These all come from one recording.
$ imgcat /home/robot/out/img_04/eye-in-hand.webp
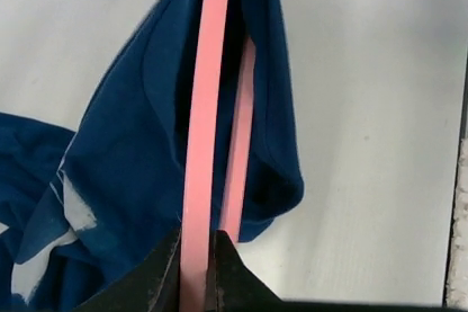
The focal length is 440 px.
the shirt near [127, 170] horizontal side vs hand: left
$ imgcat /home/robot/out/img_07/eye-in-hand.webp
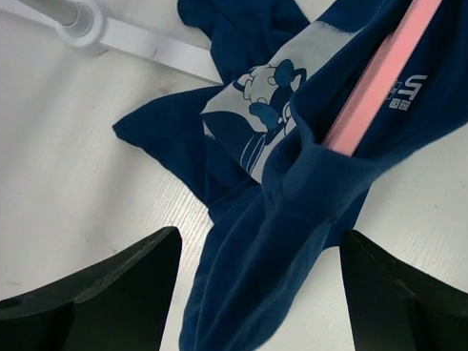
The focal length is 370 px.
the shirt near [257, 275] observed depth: 15.2 cm
